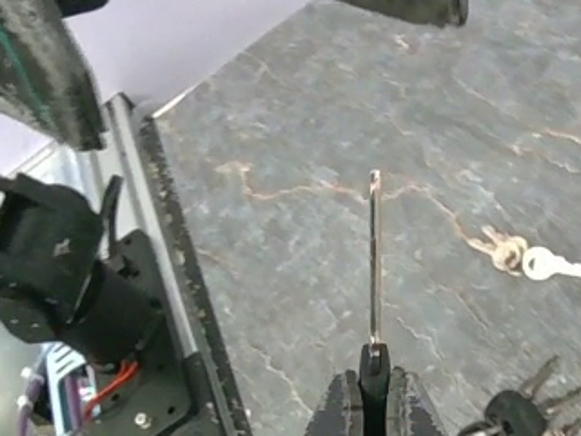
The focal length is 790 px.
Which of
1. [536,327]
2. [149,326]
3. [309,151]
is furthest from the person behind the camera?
[309,151]

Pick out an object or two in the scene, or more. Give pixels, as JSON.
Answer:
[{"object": "slim silver key", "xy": [374, 258]}]

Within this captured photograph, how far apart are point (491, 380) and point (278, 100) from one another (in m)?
0.342

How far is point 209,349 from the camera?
0.557 m

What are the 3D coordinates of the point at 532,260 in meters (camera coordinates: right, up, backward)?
(0.146, -0.025, -0.458)

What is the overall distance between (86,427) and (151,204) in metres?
0.201

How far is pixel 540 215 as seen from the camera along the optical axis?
1.558 feet

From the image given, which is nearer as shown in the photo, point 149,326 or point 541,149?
point 541,149

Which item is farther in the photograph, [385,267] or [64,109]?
[385,267]

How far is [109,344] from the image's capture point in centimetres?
55.9

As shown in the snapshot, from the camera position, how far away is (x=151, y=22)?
799mm

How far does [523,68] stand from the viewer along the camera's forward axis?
0.556 meters

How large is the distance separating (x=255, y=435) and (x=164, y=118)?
36.7 centimetres

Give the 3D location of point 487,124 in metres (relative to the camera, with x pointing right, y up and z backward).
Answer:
(0.138, 0.065, -0.543)

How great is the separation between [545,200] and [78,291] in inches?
11.85

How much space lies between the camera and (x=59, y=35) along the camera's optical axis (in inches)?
4.82

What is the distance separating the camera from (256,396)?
511 mm

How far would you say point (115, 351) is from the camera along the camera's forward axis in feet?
1.855
